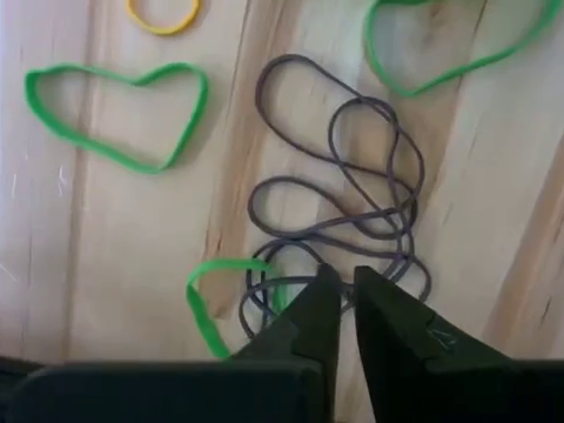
camera-to-spot at (357, 48) distance: 5.5 in
the spot at (87, 202) observed depth: 6.5 in
Euclidean distance the spot at (357, 48) to the spot at (384, 85): 0.7 in
the spot at (254, 125)-to-spot at (241, 322) depth gap: 0.9 in
more remote of the spot at (384, 85) and the spot at (235, 291): The spot at (235, 291)
